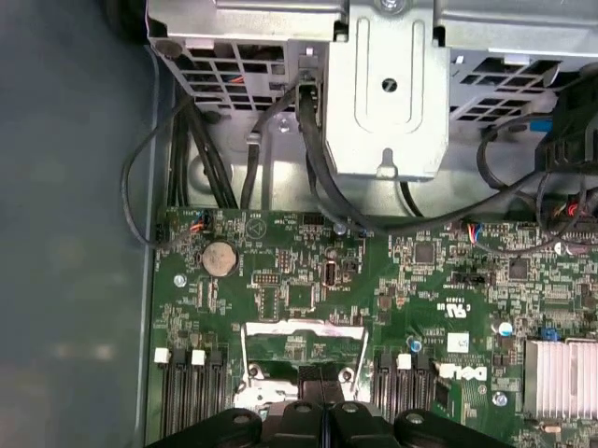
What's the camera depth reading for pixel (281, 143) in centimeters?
23.9 centimetres
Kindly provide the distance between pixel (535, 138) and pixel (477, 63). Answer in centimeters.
11.6 centimetres
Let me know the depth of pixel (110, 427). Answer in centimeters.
18.1 centimetres
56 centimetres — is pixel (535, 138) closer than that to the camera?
yes
